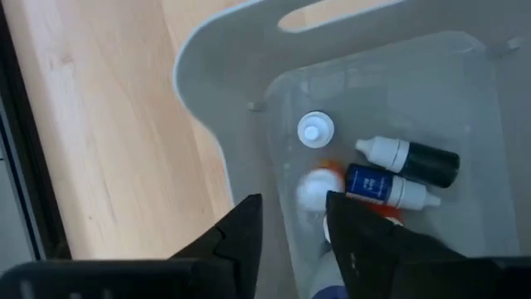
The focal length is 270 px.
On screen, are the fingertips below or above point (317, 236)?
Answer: above
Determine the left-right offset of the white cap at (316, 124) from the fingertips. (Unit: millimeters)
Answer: 13 mm right
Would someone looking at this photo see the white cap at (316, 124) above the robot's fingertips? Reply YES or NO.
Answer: YES
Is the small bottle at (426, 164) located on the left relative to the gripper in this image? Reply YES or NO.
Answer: NO
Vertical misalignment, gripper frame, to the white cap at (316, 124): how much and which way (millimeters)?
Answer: 24 mm up
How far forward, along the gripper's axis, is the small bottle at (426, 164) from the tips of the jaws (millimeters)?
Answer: approx. 24 mm
